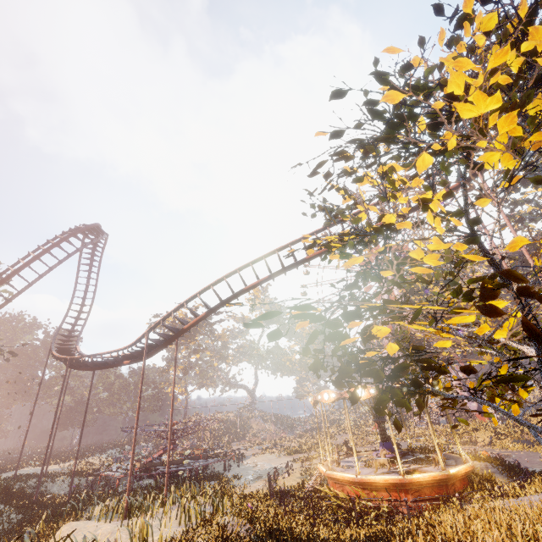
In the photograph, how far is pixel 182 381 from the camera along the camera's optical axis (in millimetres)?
77812

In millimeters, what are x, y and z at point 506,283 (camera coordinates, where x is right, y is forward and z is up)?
(1630, 1873, -85)

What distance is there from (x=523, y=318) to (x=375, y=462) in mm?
14953

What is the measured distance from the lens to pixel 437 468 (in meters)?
12.8

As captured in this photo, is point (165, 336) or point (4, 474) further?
point (4, 474)

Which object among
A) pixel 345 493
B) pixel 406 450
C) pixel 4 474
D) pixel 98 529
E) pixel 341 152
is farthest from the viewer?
pixel 4 474

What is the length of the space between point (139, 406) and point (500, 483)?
62.2 ft

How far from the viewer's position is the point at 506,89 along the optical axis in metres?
3.62

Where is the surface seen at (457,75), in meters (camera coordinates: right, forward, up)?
(1.73, 2.52, 1.81)

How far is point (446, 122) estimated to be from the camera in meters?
2.84

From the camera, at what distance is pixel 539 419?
26250mm

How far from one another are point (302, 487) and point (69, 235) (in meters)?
26.7

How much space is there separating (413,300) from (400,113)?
36.3m

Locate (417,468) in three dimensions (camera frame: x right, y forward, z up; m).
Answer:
(7.24, 13.43, -9.80)

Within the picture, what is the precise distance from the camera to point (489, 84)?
9.09 ft

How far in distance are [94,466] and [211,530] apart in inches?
1149

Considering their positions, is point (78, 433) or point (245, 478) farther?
point (78, 433)

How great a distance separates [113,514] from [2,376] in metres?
89.8

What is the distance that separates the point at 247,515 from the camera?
35.1 feet

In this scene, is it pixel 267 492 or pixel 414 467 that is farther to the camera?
pixel 267 492

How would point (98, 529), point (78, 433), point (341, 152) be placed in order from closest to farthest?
point (341, 152)
point (98, 529)
point (78, 433)

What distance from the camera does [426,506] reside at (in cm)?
1157

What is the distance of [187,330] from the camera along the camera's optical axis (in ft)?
55.8
